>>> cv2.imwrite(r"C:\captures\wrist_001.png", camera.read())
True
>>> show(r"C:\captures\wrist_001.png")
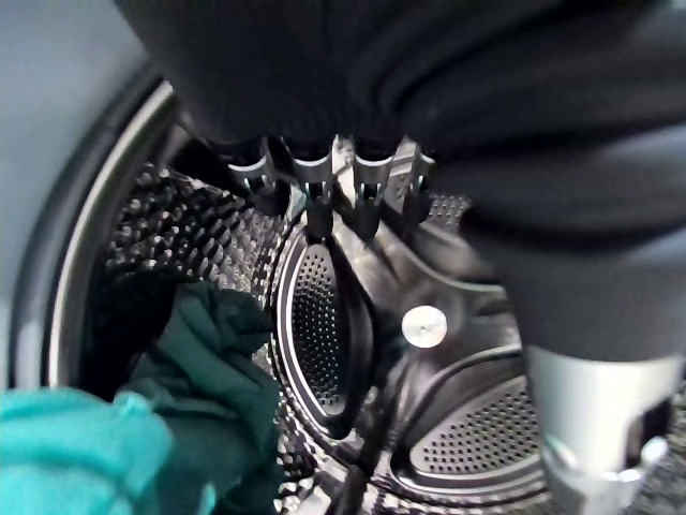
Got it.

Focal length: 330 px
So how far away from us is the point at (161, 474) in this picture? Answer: around 9.7 centimeters
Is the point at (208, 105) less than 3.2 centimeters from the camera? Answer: nope
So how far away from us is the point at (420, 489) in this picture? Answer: around 52.1 centimeters
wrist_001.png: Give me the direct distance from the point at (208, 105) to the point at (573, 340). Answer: around 9.8 centimeters
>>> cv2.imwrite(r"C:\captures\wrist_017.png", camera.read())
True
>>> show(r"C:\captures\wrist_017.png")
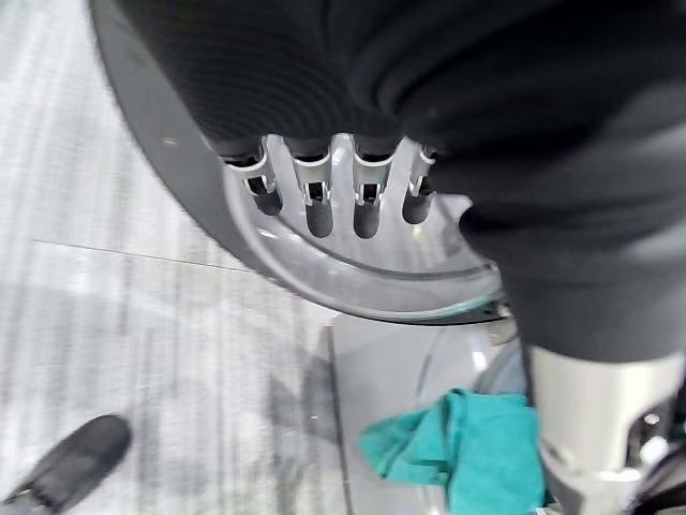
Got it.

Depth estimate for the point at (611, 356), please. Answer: around 7.9 centimeters
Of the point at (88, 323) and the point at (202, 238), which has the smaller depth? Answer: the point at (88, 323)
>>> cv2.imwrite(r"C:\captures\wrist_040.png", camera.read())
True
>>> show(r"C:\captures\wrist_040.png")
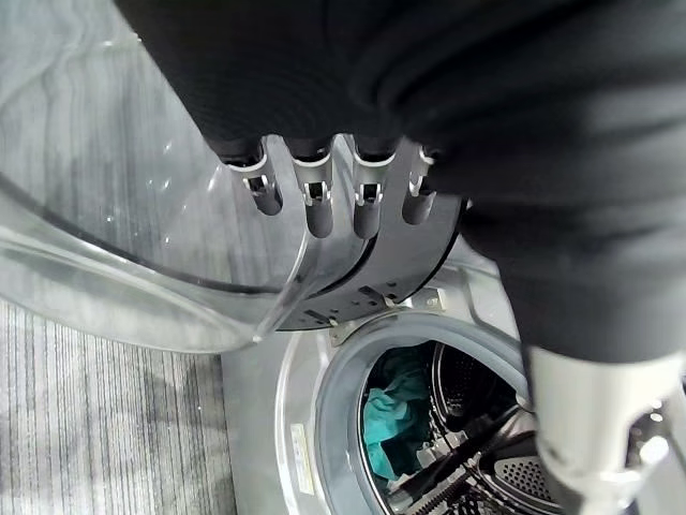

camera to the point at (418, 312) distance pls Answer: around 33.8 centimeters
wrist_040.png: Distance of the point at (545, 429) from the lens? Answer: around 9.1 centimeters
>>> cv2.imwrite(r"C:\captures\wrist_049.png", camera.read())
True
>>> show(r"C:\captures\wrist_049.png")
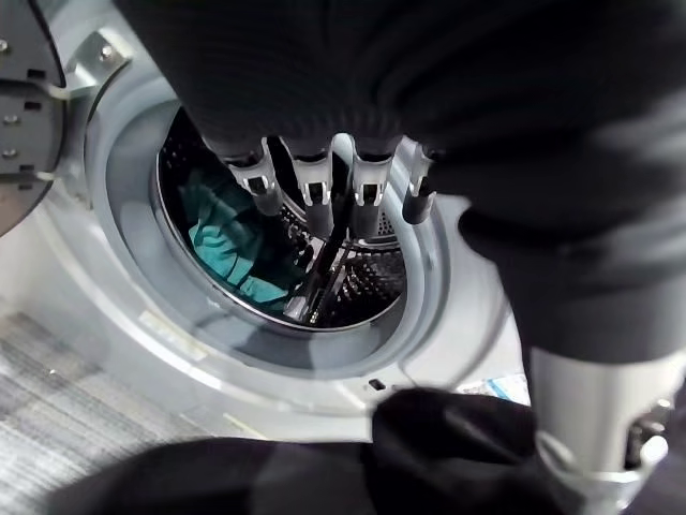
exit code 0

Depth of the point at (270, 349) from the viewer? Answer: around 48.5 centimeters
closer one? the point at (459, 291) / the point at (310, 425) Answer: the point at (459, 291)
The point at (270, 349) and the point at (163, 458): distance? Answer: around 36.1 centimeters
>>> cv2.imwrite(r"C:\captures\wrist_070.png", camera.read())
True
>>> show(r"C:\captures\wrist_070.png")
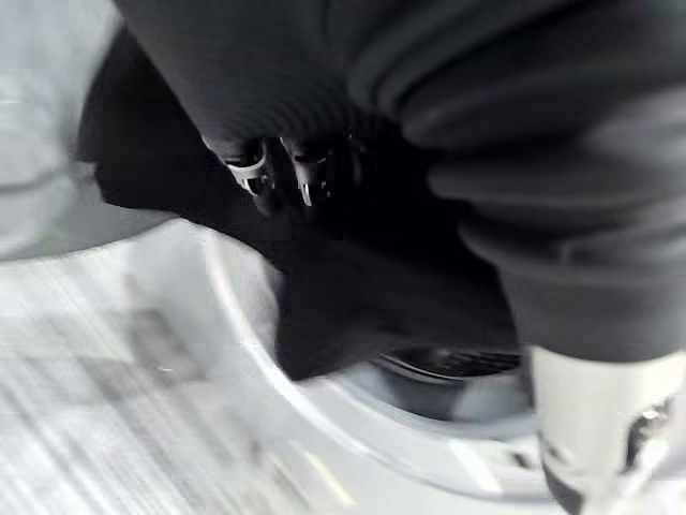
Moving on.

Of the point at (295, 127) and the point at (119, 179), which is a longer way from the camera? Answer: the point at (119, 179)
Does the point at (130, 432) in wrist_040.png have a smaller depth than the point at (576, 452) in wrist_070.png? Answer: nope
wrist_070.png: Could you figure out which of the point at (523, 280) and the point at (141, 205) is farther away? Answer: the point at (141, 205)
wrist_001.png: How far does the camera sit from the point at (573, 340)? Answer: around 7.7 centimeters
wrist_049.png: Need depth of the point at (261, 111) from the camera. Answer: around 8.0 centimeters
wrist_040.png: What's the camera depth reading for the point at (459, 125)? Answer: around 6.3 centimeters
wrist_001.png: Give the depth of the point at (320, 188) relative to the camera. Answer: around 14.5 centimeters
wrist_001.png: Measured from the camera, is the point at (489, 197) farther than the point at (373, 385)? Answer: nope
